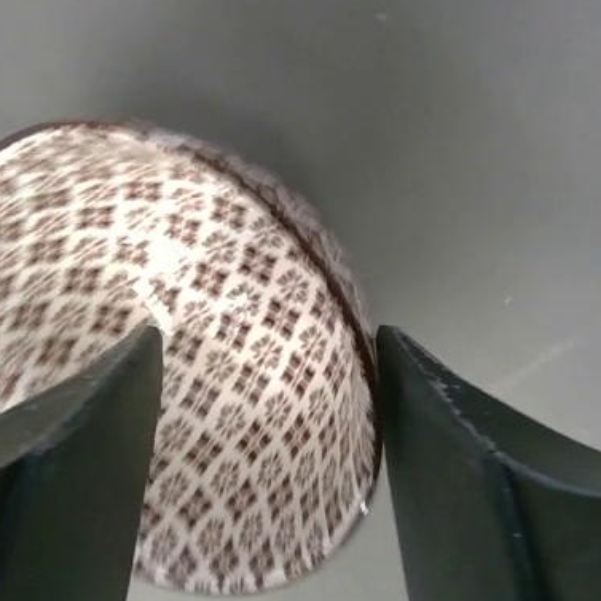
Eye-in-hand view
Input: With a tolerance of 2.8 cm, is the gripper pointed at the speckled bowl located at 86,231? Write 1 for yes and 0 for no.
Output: 0
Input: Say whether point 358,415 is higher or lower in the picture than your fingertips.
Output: lower
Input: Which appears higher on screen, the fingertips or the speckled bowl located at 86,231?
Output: the speckled bowl located at 86,231
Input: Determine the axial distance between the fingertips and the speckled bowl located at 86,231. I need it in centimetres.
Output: 3.4 cm
